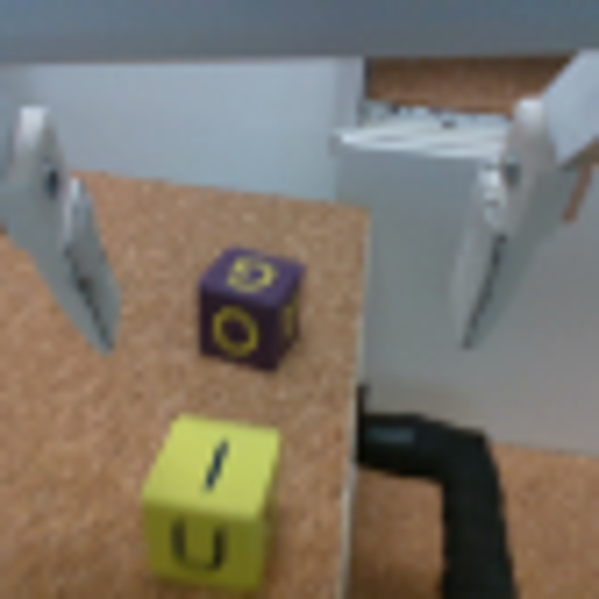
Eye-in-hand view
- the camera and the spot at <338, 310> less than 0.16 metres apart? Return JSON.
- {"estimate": false}
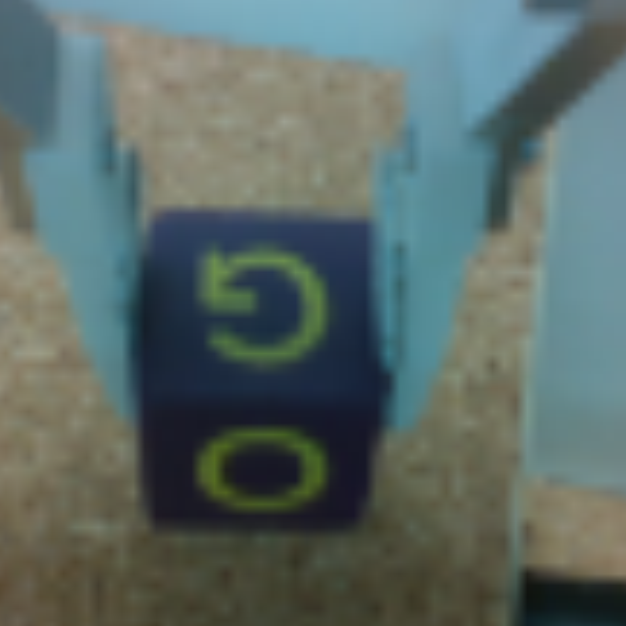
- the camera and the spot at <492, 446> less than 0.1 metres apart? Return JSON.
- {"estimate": false}
